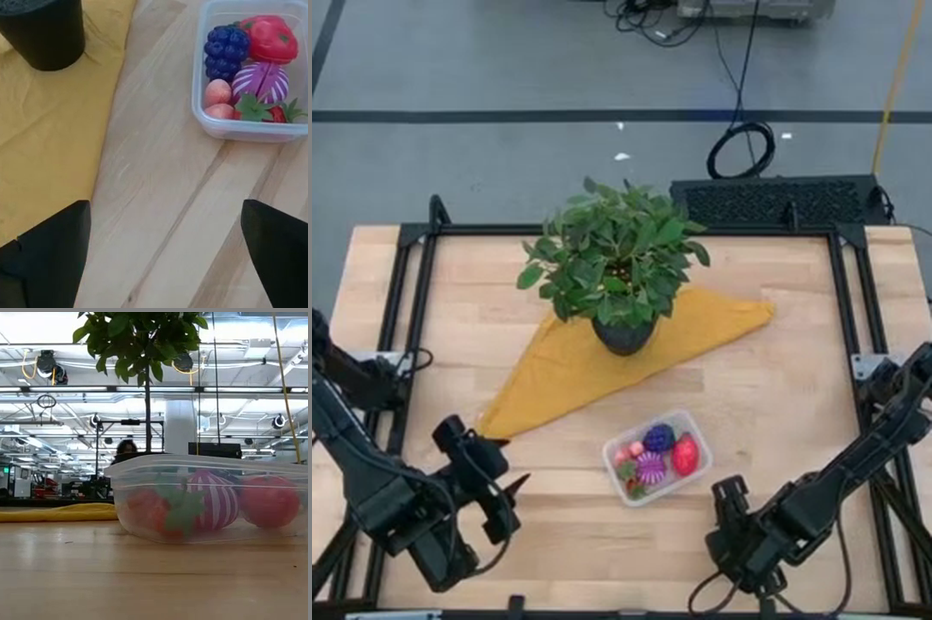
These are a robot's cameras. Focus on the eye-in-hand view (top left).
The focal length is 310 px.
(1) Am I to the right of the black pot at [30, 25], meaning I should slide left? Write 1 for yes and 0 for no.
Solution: 1
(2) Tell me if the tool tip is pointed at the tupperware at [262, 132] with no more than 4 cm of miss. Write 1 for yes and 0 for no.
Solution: 0
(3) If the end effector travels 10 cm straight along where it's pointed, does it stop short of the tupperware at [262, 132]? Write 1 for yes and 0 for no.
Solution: 1
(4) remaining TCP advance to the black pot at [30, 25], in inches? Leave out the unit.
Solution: 9.3
